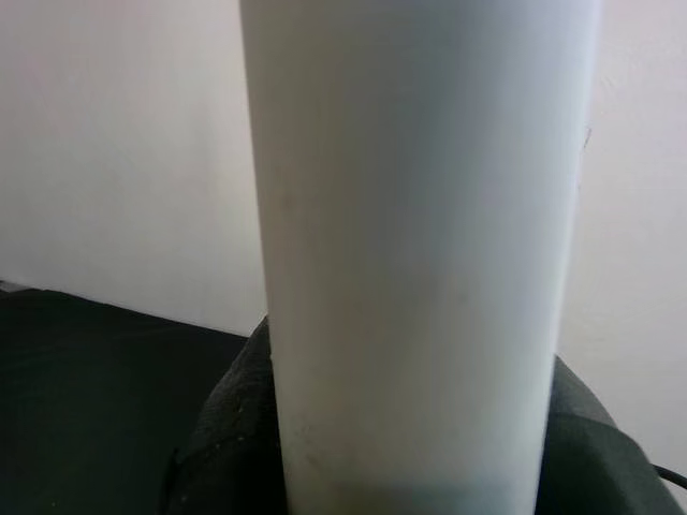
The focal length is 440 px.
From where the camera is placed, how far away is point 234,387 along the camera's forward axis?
0.069m

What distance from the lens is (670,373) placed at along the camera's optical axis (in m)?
0.573

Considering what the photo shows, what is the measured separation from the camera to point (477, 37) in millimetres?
42

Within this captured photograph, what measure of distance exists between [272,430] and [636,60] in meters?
0.585

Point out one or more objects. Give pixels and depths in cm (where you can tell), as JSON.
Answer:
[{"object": "tube", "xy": [418, 258], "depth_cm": 5.0}, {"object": "black cloth", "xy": [97, 397]}, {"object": "pale wall", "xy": [119, 149]}]

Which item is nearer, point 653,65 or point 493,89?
point 493,89

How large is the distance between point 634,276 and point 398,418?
0.602m

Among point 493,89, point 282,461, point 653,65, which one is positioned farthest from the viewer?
point 653,65

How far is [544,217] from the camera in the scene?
52mm

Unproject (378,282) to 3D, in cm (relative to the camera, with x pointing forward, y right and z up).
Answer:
(5.2, 0.4, -0.3)

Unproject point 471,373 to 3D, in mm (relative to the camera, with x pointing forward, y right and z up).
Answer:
(55, 16, -15)

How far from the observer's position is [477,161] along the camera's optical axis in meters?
0.047

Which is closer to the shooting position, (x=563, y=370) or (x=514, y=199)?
(x=514, y=199)

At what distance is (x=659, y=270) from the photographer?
1.769 ft

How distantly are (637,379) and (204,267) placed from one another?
1.973 ft

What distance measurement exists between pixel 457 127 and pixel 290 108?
1.9 cm

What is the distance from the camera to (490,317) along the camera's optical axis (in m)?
0.053

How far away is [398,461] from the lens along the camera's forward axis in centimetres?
5.9
